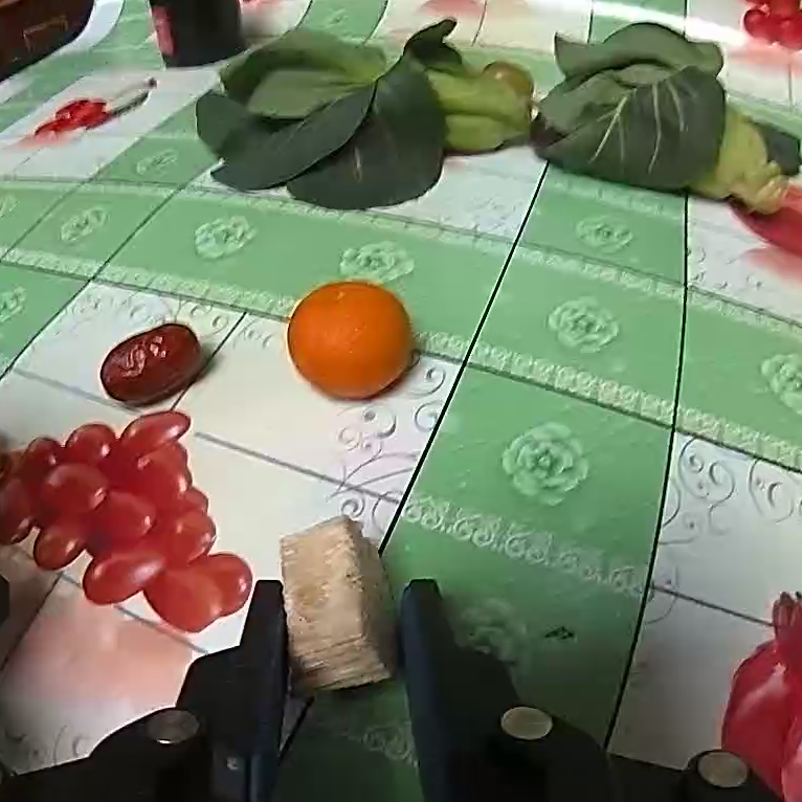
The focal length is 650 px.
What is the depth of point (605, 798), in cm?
6.0
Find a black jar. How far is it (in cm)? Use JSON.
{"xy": [195, 16], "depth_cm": 32.6}
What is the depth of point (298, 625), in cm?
10.8
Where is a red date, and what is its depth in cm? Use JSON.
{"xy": [151, 363], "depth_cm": 16.4}
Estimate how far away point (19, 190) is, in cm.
27.6
